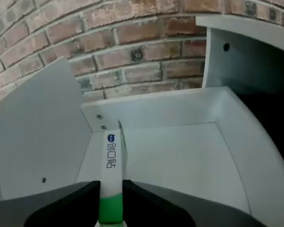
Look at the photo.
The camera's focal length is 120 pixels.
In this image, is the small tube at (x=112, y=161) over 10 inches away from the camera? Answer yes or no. No.
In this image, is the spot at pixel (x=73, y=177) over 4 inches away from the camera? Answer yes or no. Yes.
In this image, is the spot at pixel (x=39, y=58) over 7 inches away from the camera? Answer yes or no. Yes.
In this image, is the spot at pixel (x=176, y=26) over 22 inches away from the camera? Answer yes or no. No.
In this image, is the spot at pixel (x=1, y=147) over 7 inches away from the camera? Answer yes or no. No.
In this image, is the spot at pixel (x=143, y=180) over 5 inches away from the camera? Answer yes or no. Yes.
